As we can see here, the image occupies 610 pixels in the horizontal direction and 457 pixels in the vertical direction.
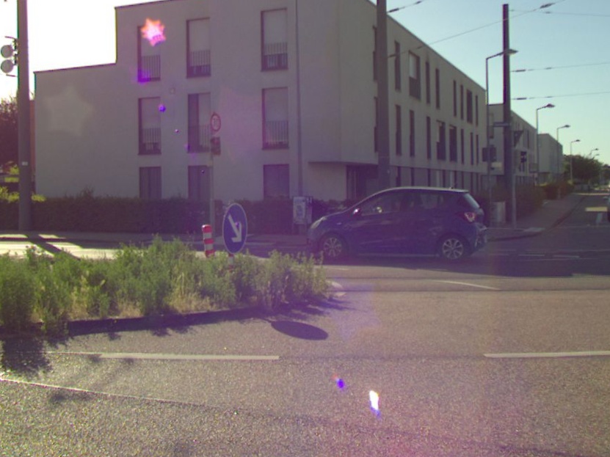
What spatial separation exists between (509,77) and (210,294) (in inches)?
1302

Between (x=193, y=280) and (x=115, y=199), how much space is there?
2212 centimetres

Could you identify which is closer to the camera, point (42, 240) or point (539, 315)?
point (539, 315)

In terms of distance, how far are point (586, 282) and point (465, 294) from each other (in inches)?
95.6

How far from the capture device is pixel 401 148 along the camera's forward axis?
3578 centimetres

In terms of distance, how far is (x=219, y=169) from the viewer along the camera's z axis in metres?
28.3

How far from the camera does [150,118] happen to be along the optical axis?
1156 inches

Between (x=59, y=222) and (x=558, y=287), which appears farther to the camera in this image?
(x=59, y=222)

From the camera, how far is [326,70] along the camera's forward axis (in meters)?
26.9

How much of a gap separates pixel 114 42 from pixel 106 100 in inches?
94.0

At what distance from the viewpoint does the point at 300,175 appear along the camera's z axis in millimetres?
27391

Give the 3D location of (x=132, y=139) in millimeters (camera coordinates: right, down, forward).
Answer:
(-7107, -3572, 29420)

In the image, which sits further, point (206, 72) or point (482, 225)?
point (206, 72)

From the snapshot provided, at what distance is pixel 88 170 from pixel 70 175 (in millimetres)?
906

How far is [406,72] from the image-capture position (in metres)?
36.8

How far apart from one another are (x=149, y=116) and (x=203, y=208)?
6696 mm

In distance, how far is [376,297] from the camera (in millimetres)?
10279

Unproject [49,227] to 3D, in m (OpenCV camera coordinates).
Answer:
(-9.54, -0.01, 26.39)

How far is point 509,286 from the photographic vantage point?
38.4 ft

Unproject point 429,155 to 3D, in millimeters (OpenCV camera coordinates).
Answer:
(6754, -3959, 41739)

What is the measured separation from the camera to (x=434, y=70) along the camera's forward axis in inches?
1696

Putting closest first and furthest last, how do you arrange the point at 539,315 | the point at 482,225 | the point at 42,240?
1. the point at 539,315
2. the point at 482,225
3. the point at 42,240

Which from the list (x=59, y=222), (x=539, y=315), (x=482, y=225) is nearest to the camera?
(x=539, y=315)
